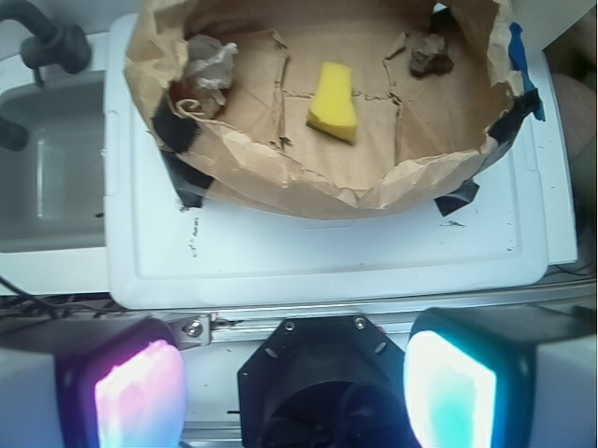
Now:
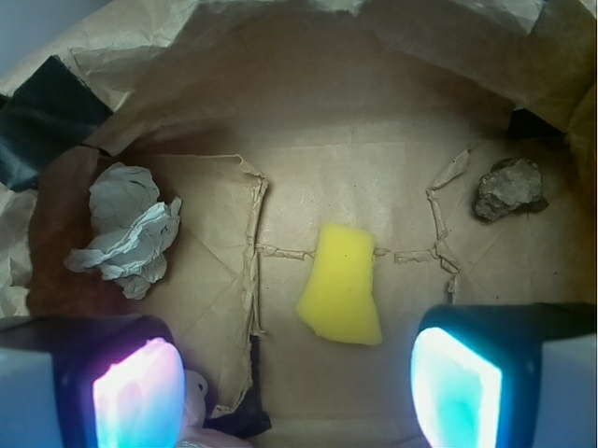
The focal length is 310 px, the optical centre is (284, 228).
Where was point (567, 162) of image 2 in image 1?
[464, 41]
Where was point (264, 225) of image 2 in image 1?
[286, 79]
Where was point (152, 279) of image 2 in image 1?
[220, 102]
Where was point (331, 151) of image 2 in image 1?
[325, 38]
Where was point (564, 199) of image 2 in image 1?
[464, 61]
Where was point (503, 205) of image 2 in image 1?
[424, 57]
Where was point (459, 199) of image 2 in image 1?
[402, 66]
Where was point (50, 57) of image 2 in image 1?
out of view
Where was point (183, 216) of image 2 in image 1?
[235, 74]
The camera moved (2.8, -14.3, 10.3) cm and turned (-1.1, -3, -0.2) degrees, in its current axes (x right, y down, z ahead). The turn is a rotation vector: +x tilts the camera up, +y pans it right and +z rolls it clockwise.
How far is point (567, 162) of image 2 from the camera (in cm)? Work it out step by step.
Same point in image 1: (464, 41)
Lens distortion: too large to triangulate
Depth by eye ≈ 15.3 cm
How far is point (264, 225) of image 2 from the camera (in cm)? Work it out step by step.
Same point in image 1: (286, 79)
Lens distortion: small
Without the rotation = (286, 79) rotated by (1.1, 3, 0.2) degrees = (303, 71)
Disparity in y = 71 - 225 = -154 px
Pixels from centre = 71 - 228 = -157 px
Depth = (focal length · move down - pixels from centre · move ahead) / disparity = (310 · (-14.3) - (-157) · 10.3) / (-154) = (-4433 - (-1617.1)) / (-154) = -2815.9 / (-154) = 18.3 cm
